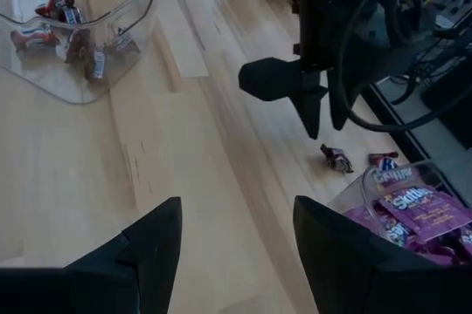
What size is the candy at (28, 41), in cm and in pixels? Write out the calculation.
Actual size ≈ 4.3 cm
Endpoints: (14, 44), (55, 37)
Apparent size = √((55 - 14)² + (44 - 37)²) = 42 px
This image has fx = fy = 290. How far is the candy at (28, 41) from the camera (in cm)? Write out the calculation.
Distance from the camera = focal length × actual size / apparent size = 290 × 4.3 / 42 = 29.7 cm
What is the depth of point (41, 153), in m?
0.27
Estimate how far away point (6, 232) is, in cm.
22.6
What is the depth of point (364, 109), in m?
0.44
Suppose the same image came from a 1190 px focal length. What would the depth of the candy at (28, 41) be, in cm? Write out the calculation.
Distance from the camera = focal length × actual size / apparent size = 1190 × 4.3 / 42 = 121.8 cm
